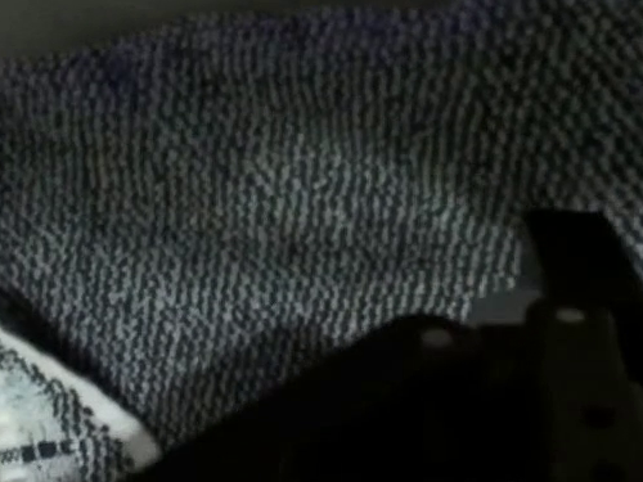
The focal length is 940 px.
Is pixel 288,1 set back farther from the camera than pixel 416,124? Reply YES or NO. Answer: YES
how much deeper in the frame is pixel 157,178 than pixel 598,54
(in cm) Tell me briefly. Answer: In this image, pixel 157,178 is behind pixel 598,54 by roughly 3.9 cm.
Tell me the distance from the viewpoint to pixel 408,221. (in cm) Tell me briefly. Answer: Seen from the camera, pixel 408,221 lies at a depth of 20.5 cm.
